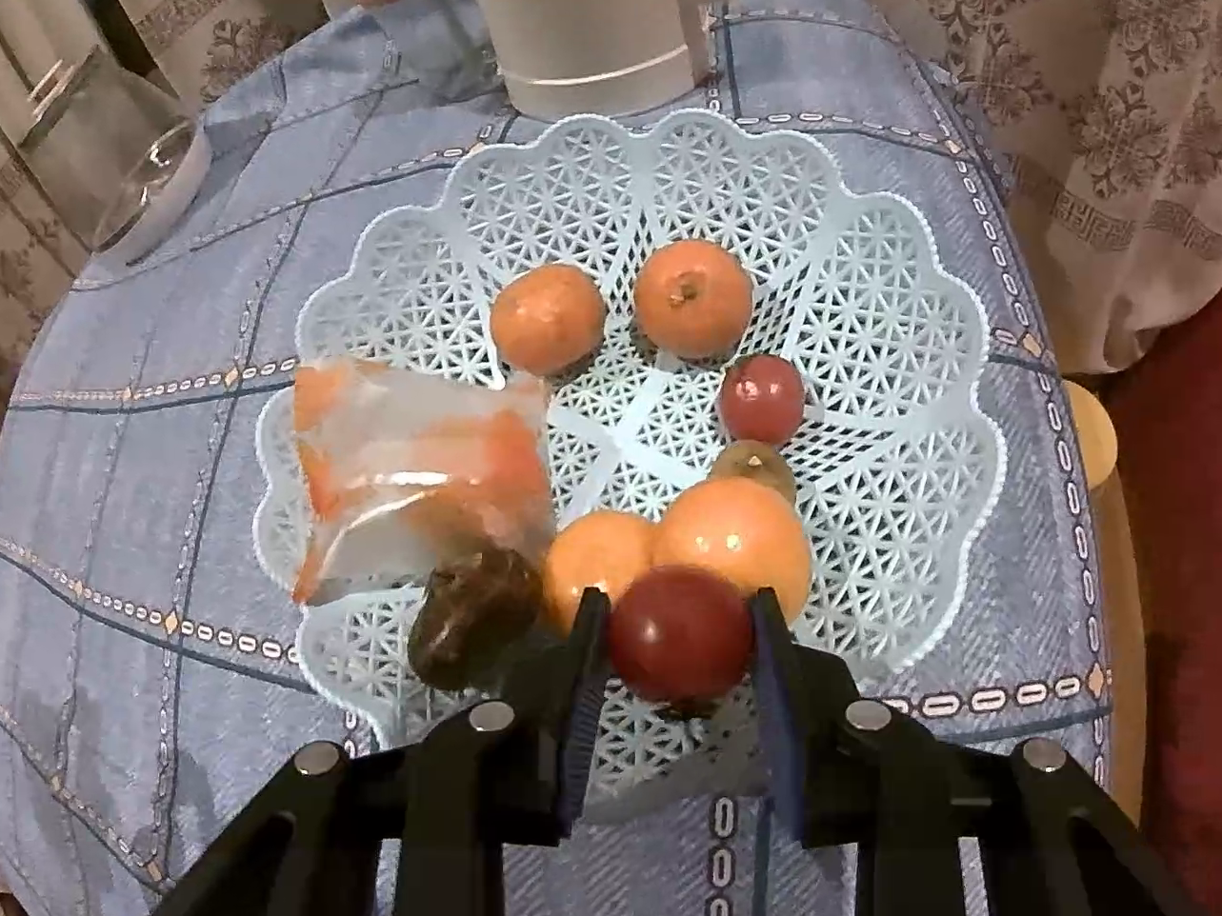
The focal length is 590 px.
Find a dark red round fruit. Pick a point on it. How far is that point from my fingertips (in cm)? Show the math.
Where the fingertips would meet: pixel (678, 621), depth ≈ 12.9 cm
Dark red round fruit: pixel (681, 632), depth ≈ 10.5 cm
Forward = object depth − fingertip depth = 10.5 − 12.9 = -2.4 cm
Right of the fingertips ≈ 0.0 cm
Down from the fingertips ≈ -0.5 cm
Distance = √(forward² + right² + down²) = √((-2.4)² + 0.0² + (-0.5)²) = 2.5 cm
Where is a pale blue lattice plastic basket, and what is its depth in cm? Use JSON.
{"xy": [900, 332], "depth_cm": 16.4}
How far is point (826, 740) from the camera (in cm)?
7.5
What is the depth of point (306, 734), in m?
0.167
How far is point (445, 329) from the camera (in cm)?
20.6
